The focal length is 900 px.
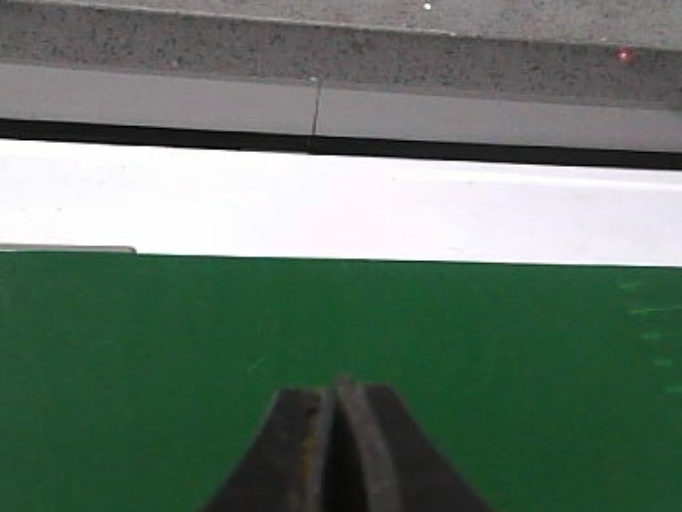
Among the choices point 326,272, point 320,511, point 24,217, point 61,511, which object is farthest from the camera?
point 24,217

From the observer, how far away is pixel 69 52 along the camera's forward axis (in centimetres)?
53.5

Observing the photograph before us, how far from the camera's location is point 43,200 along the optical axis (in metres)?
0.53

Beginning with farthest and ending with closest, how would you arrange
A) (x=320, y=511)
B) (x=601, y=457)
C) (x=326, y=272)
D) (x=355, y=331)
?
(x=326, y=272) → (x=355, y=331) → (x=601, y=457) → (x=320, y=511)

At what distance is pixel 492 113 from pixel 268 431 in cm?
52.1

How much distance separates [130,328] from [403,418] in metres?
0.28

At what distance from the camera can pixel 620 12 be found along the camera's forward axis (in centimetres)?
59.5

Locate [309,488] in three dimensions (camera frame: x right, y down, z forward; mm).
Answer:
(-3, 23, 90)

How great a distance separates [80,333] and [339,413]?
0.27 meters

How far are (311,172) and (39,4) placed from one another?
191 millimetres

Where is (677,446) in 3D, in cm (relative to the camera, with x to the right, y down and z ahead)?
(13.2, 7.5, 36.2)

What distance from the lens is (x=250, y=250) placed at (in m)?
0.52

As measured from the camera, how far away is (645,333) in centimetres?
40.7

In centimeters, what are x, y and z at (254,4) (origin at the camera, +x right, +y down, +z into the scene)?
(-5.2, -15.1, 54.1)

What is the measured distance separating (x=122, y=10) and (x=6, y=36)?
0.233 feet

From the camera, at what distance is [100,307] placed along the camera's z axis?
0.38 meters

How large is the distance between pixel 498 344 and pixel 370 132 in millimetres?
250

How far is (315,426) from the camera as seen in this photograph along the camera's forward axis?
0.11 metres

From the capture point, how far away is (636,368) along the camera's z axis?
1.280 feet

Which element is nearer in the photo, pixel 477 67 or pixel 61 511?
pixel 61 511

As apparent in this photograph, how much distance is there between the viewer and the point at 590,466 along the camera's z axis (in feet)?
1.15

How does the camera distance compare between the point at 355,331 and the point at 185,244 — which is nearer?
the point at 355,331

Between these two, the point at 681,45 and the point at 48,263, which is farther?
the point at 681,45
